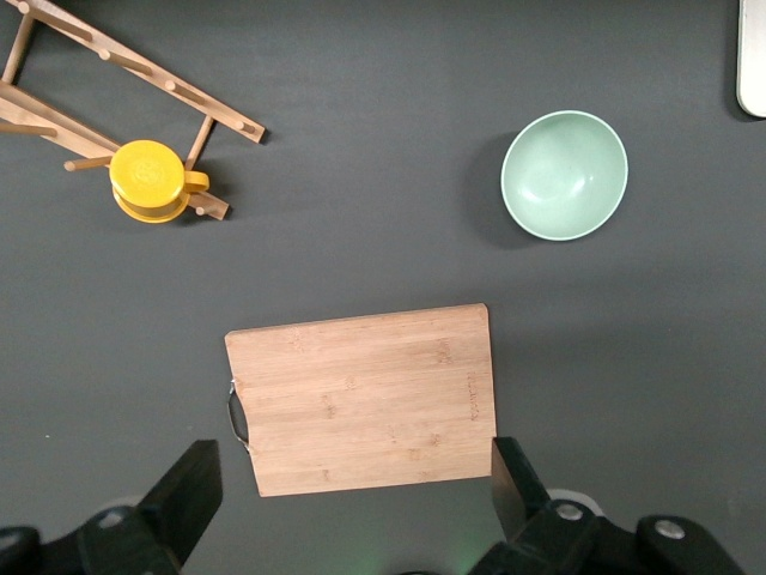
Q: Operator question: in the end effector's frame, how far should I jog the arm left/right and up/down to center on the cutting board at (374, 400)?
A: left by 7 mm, down by 115 mm
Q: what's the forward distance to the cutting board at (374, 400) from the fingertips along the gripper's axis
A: approx. 427 mm
